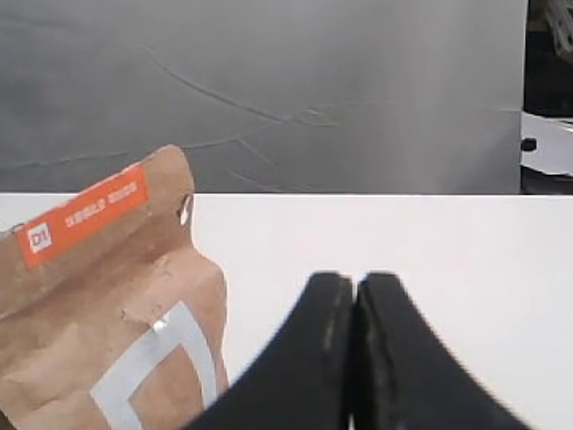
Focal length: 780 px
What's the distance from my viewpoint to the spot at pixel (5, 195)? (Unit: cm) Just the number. 72.9
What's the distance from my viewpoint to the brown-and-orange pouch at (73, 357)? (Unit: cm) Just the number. 30.7
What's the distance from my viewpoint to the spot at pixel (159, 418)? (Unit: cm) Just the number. 33.4
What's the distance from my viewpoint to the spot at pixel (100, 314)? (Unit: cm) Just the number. 32.6
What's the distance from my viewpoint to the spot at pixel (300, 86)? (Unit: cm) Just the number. 101.3
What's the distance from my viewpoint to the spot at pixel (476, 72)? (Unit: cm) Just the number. 98.8
